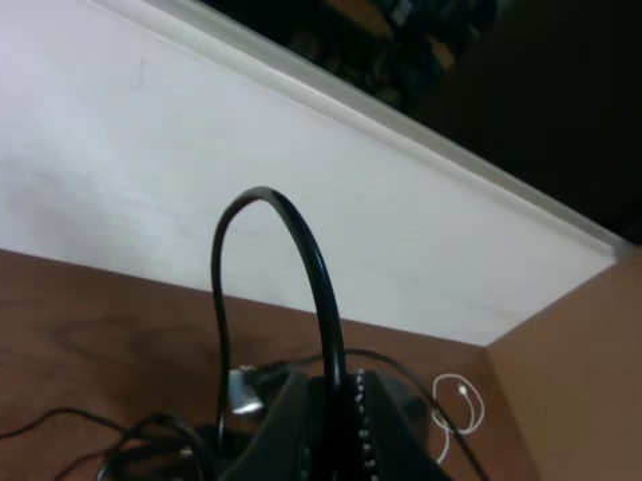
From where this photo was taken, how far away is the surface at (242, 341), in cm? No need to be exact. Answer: Maybe 67 cm.
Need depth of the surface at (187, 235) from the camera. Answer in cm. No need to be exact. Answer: Close to 59 cm.
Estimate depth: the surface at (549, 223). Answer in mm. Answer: Around 713 mm.
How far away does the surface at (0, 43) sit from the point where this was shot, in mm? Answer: It's roughly 380 mm from the lens.
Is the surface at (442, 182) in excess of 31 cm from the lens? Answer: Yes
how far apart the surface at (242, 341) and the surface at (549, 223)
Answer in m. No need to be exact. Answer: I get 0.54 m.
